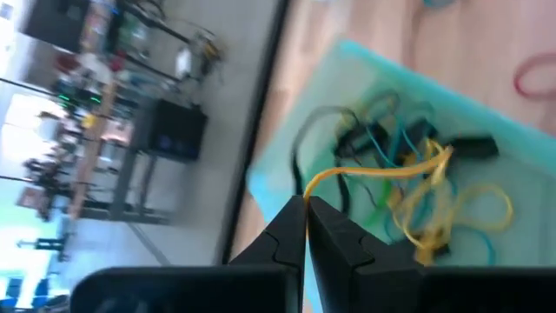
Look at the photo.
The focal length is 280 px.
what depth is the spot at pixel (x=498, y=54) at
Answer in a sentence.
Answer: The spot at pixel (x=498, y=54) has a depth from the camera of 0.22 meters.
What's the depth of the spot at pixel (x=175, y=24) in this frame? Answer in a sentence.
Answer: The z-distance from the camera to the spot at pixel (x=175, y=24) is 3.45 meters.
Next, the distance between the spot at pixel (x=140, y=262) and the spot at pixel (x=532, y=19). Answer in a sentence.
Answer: The spot at pixel (x=532, y=19) lies at a distance from the spot at pixel (x=140, y=262) of about 3.69 meters.
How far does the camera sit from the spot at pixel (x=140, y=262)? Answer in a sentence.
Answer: The camera depth at the spot at pixel (x=140, y=262) is 3.18 meters.
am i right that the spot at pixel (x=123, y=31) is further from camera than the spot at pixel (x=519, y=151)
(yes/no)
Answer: yes
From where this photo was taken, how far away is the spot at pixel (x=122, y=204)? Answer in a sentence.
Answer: The distance from the camera to the spot at pixel (x=122, y=204) comes out to 2.73 meters.
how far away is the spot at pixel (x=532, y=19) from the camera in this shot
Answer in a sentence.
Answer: The distance from the camera to the spot at pixel (x=532, y=19) comes out to 0.21 meters.
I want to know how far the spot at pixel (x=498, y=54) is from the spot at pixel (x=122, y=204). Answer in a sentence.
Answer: Measured in 3D, the distance from the spot at pixel (x=498, y=54) to the spot at pixel (x=122, y=204) is 3.08 meters.
